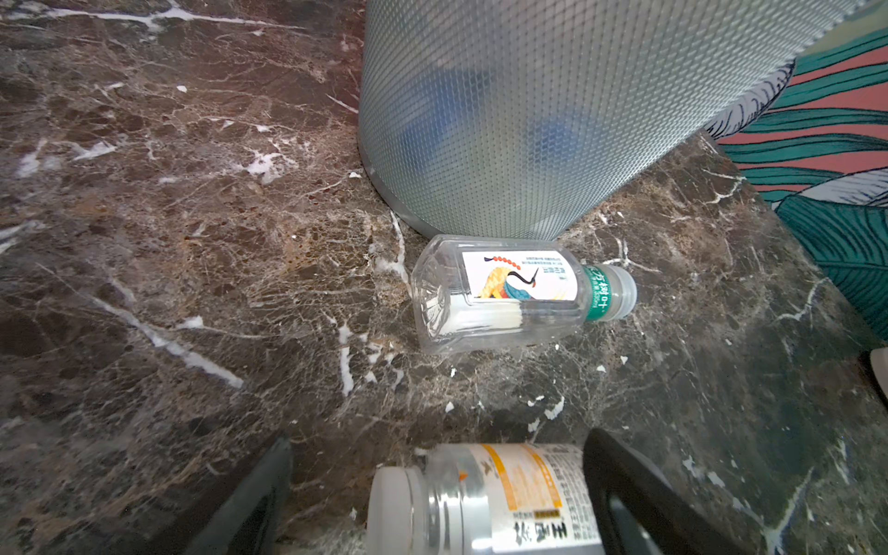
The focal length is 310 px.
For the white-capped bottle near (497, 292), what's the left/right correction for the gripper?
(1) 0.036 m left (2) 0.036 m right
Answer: 2
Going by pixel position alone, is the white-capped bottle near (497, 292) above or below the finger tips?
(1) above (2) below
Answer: 1
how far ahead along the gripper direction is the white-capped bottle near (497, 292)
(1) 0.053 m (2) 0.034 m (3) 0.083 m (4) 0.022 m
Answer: 3
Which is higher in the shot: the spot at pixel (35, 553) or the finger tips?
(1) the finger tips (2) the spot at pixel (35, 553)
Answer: 1
